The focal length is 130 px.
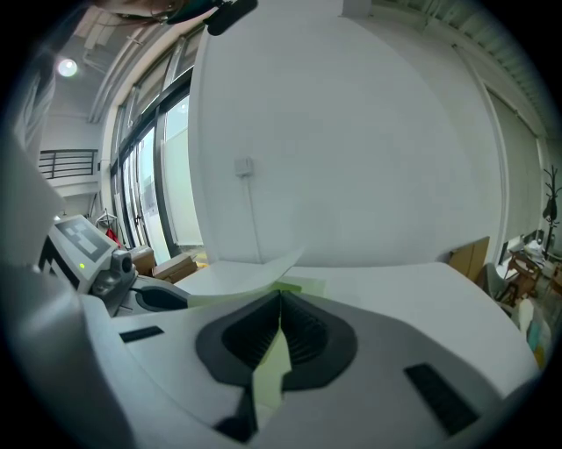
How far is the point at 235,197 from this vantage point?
0.66 metres

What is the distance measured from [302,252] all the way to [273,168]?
0.42 metres

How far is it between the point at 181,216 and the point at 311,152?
1433 mm

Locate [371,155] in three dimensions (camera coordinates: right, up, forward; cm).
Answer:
(37.9, 29.4, 47.1)

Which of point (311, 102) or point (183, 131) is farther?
point (183, 131)

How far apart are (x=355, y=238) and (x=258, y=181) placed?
1.708 feet

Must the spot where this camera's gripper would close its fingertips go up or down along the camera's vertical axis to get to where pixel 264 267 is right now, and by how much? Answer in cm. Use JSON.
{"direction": "down", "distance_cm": 15.9}

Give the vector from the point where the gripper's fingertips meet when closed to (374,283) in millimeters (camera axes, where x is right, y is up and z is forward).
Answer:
(308, -146, 260)

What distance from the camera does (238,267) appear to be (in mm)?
637

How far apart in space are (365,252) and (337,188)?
0.32 m

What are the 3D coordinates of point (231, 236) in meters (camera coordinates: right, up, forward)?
(-0.295, -0.071, 0.714)

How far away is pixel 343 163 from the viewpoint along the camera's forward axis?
50.8cm

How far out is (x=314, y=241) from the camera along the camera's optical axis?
60.2cm

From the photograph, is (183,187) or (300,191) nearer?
(300,191)

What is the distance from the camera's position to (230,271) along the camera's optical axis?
0.61 metres

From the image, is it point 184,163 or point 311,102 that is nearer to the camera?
point 311,102

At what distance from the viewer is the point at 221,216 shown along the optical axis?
2.310 feet

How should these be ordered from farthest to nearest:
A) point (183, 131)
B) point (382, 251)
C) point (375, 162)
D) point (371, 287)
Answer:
point (183, 131)
point (382, 251)
point (375, 162)
point (371, 287)

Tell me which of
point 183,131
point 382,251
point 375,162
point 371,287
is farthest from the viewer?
point 183,131

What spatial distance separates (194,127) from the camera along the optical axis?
0.62m

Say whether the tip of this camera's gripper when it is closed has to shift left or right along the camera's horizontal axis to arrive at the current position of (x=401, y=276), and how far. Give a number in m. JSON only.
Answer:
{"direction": "right", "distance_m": 0.422}

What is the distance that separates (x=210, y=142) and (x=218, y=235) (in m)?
0.55

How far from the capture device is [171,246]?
50.63 inches

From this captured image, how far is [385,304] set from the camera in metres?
0.27

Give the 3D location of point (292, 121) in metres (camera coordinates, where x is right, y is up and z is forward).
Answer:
(0.042, 0.472, 0.519)

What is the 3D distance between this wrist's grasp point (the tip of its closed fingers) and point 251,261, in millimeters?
652

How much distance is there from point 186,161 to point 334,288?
156.1cm
